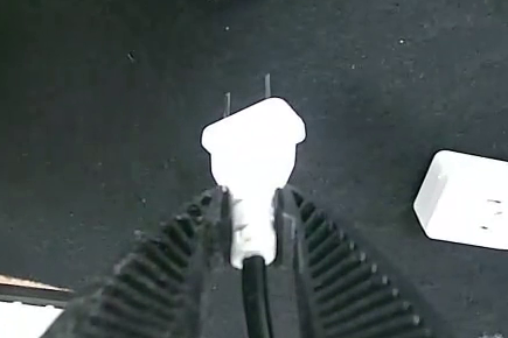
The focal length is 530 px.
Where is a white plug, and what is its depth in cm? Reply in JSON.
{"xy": [473, 201], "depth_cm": 19.7}
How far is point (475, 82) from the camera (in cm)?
19.5
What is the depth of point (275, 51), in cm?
19.2
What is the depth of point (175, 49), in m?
0.193
